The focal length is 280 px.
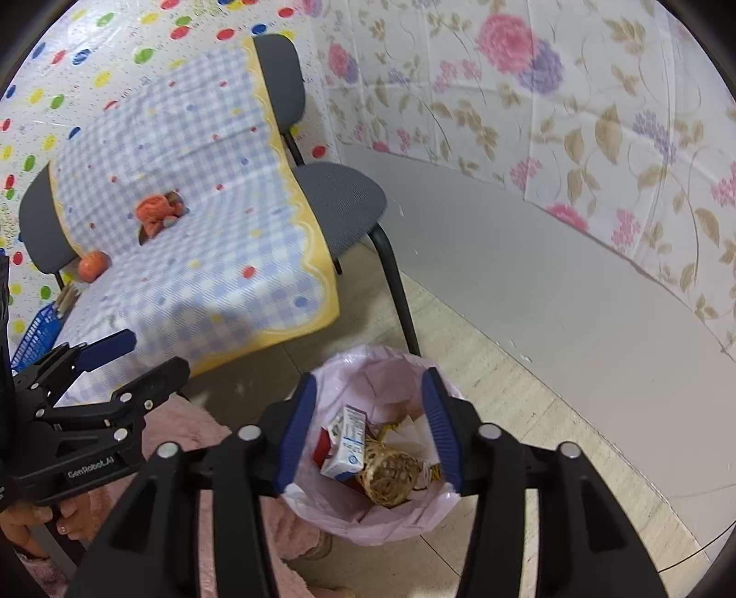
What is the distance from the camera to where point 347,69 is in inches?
21.44

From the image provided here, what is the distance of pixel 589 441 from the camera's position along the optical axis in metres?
0.468

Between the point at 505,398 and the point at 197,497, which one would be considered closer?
the point at 197,497

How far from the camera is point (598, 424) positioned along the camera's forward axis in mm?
462

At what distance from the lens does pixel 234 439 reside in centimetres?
7.0

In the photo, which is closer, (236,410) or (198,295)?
(198,295)

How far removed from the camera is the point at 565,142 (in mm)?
280

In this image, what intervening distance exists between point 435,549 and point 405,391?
36.5cm

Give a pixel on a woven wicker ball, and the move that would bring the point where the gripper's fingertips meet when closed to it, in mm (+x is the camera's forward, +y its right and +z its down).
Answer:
[389,474], offset (236, 32, 203)

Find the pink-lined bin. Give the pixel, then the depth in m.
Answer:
(368, 460), 0.377 m

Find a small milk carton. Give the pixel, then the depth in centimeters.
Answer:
(347,444), 39.1 centimeters

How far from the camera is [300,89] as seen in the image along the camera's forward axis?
45.3cm

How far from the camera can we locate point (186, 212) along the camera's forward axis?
496mm

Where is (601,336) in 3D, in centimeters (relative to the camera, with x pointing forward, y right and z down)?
(38.6, 42.9, 4.6)

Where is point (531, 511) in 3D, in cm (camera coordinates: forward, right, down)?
(41.7, 35.4, 43.0)

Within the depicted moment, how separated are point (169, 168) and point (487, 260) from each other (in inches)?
28.31

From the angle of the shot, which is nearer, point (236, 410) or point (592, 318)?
point (592, 318)

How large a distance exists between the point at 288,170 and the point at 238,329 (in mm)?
383

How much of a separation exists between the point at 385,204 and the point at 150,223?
455 mm

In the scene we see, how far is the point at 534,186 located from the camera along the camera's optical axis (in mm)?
375

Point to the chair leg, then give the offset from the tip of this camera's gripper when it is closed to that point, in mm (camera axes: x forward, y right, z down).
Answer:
(396, 295), offset (273, 41, -59)
